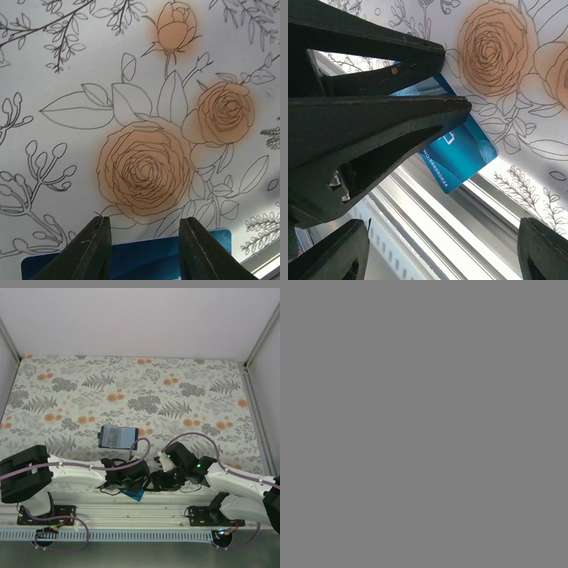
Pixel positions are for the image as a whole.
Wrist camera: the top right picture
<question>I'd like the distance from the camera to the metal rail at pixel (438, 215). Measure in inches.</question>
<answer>Maybe 6.6 in.</answer>
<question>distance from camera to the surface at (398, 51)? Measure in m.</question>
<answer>The surface at (398, 51) sits about 0.111 m away.</answer>
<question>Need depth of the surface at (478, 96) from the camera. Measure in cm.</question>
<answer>About 11.9 cm from the camera.</answer>
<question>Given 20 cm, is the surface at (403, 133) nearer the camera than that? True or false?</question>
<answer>true</answer>
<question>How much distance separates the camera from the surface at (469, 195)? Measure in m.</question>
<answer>Somewhere near 0.143 m.</answer>
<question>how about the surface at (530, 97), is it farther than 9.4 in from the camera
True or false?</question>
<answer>false</answer>
